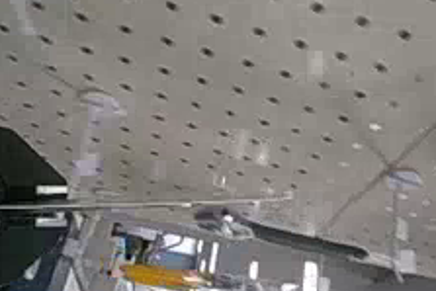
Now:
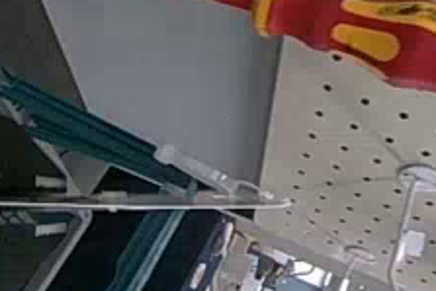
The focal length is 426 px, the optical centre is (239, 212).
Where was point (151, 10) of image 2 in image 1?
out of view
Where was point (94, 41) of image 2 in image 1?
out of view
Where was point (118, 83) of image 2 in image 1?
out of view
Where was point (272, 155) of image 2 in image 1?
out of view
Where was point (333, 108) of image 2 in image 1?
out of view
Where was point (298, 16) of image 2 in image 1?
out of view
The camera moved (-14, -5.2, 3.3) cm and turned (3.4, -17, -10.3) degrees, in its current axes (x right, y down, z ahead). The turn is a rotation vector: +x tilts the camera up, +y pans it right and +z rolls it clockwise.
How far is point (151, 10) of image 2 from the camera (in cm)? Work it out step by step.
Match in image 1: out of view, so can't triangulate
Estimated depth ≈ 35.8 cm
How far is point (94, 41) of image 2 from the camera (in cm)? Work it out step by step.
Match in image 1: out of view, so can't triangulate
Estimated depth ≈ 42.6 cm
